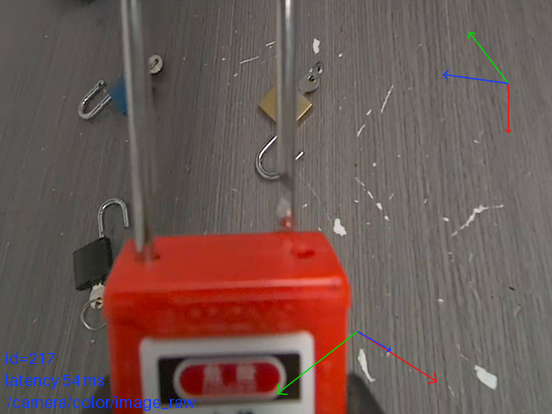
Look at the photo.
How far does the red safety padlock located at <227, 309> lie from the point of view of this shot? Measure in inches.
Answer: 3
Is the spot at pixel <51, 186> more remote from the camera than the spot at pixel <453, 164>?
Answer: Yes.
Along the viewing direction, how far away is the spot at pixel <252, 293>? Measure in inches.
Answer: 3
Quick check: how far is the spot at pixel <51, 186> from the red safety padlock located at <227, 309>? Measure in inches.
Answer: 16
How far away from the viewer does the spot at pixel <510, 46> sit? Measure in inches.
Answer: 12
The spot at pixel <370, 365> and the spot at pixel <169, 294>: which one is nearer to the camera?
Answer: spot at pixel <169, 294>
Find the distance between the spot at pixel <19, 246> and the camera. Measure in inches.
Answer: 16
